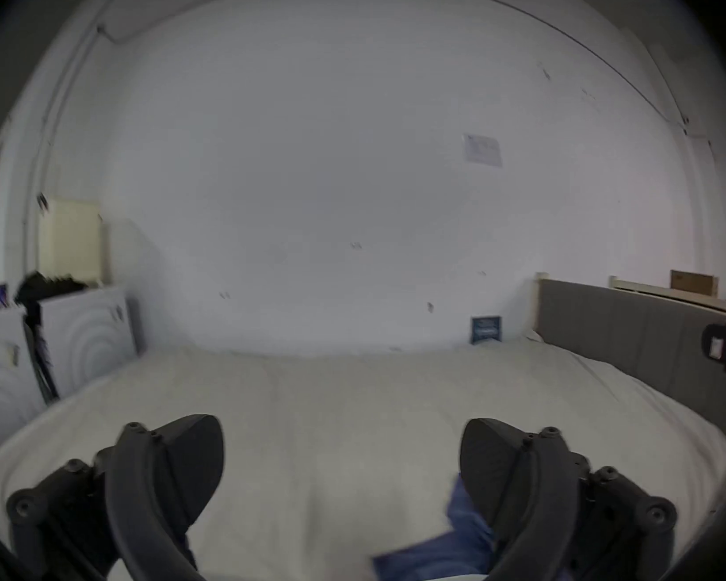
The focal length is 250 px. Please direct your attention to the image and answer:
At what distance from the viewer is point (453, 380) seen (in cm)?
76.5

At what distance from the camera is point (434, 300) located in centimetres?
116.2

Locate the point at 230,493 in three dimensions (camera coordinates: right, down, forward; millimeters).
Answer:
(-229, 359, 305)

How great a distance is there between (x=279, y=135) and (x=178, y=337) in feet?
3.851

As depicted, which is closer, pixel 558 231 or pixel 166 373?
pixel 166 373

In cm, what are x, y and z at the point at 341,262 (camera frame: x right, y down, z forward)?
(-9.3, -12.6, 111.7)

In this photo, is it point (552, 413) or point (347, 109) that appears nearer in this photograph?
point (552, 413)

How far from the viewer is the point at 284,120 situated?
3.318 ft

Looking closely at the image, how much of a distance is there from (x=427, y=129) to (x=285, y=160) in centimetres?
70.1

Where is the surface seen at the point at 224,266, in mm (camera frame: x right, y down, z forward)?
(-660, -119, 1086)

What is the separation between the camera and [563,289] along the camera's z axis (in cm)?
91.4

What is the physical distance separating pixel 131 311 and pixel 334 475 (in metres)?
1.517

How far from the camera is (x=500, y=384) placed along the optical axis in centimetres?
69.5

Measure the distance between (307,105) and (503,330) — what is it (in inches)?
59.60

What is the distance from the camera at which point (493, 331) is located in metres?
1.191

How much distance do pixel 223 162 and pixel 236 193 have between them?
19.3 centimetres

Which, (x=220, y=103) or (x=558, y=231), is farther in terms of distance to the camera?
(x=558, y=231)

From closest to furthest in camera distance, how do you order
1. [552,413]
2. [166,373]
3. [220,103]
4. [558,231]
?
[552,413], [166,373], [220,103], [558,231]

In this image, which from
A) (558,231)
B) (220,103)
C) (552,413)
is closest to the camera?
(552,413)

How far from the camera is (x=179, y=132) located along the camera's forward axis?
3.171 feet

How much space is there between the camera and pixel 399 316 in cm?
115.8

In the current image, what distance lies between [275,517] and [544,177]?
1.780 m

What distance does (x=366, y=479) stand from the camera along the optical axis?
1.234ft
